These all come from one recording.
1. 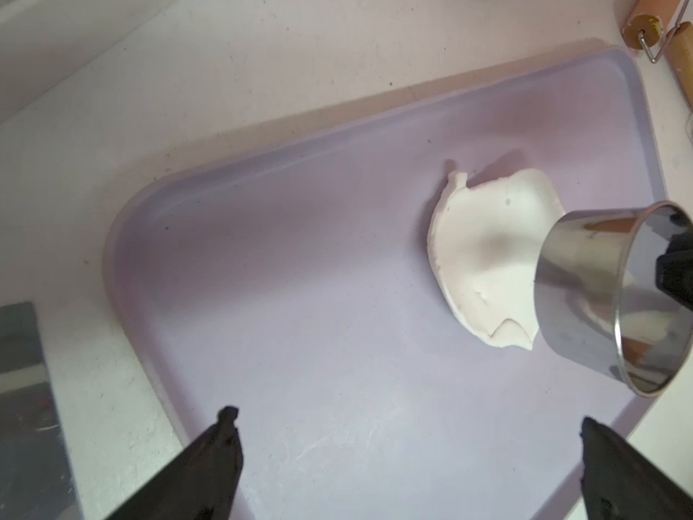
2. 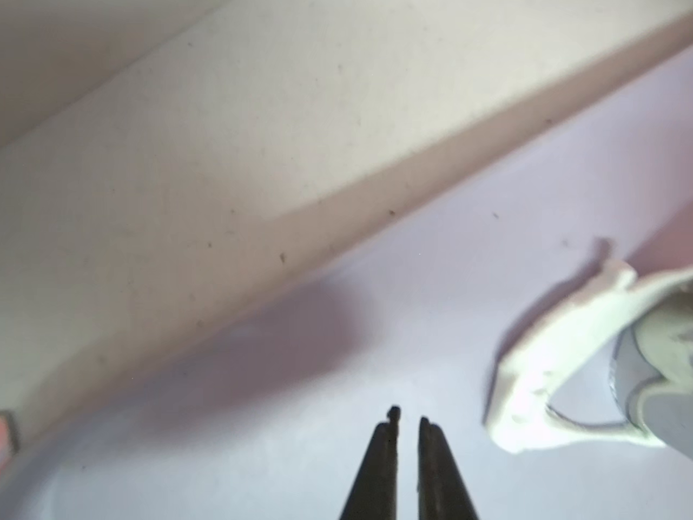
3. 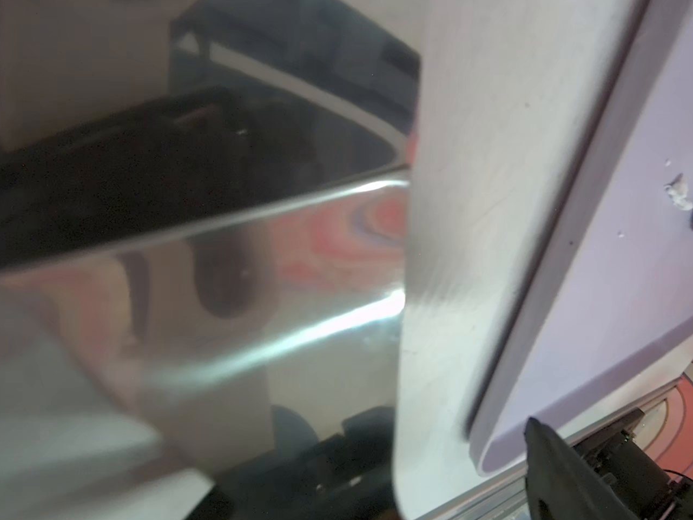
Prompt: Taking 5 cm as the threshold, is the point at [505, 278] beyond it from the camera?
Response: Yes

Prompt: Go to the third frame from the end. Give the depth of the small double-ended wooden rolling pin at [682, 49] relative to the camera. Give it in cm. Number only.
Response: 27.6

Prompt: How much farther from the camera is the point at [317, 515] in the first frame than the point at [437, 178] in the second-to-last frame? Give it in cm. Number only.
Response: 6.9

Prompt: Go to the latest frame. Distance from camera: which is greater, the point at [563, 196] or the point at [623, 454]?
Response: point at [623, 454]

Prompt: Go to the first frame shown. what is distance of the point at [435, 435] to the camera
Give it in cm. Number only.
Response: 20.5

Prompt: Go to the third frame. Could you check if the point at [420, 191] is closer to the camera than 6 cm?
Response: No

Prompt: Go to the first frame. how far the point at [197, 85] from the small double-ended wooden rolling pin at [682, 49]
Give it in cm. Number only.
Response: 39.9

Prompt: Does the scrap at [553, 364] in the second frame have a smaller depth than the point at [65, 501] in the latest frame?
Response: No

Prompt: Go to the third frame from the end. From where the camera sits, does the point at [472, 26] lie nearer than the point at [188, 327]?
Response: No

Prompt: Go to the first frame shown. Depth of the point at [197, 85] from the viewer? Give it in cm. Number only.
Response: 16.1

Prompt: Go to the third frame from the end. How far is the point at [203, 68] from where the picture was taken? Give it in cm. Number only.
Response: 16.2

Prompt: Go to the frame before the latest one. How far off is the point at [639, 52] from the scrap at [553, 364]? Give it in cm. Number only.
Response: 12.2

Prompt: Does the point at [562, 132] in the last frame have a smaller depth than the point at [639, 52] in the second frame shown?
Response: Yes

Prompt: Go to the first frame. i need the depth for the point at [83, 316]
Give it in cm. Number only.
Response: 15.2

